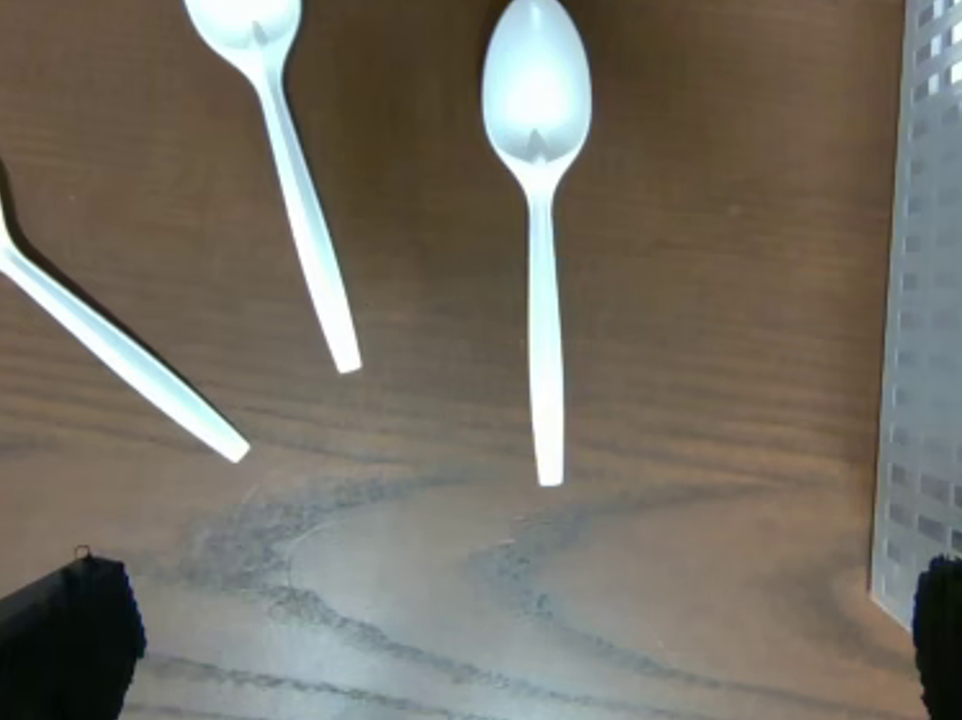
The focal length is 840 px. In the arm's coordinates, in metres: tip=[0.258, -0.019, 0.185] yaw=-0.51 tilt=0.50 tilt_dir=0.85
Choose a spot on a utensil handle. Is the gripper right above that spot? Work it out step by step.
Utensil handle: pixel (135, 363)
Spot straight below the gripper: (445, 425)
Gap right in the image ~ -0.104 m
Gap up in the image ~ 0.021 m
Image right, in the arm's axes = (cos(yaw), sin(yaw)) = (cos(-0.51), sin(-0.51)) = (0.873, -0.488)
Image up, in the arm's axes = (-sin(yaw), cos(yaw)) = (0.488, 0.873)
Move = gap right * image right + gap up * image up = -0.104 * (0.873, -0.488) + 0.021 * (0.488, 0.873) = (-0.081, 0.069) m
Target = tip + move = (0.258, -0.019) + (-0.081, 0.069) = (0.177, 0.050) m
Length of the move = sqrt((-0.081)**2 + 0.069**2) = 0.106 m
Lined up (within 0.02 m)? 0.106 >= 0.02, so no
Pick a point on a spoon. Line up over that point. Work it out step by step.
Spoon: pixel (536, 81)
Spot straight below the gripper: (445, 425)
Gap right in the image ~ 0.029 m
Gap up in the image ~ 0.118 m
Image right, in the arm's axes = (cos(yaw), sin(yaw)) = (cos(-0.51), sin(-0.51)) = (0.873, -0.488)
Image up, in the arm's axes = (-sin(yaw), cos(yaw)) = (0.488, 0.873)
Move = gap right * image right + gap up * image up = 0.029 * (0.873, -0.488) + 0.118 * (0.488, 0.873) = (0.083, 0.089) m
Target = tip + move = (0.258, -0.019) + (0.083, 0.089) = (0.341, 0.070) m
Length of the move = sqrt(0.083**2 + 0.089**2) = 0.122 m
Lined up before moving (within 0.02 m)? 0.122 >= 0.02, so no
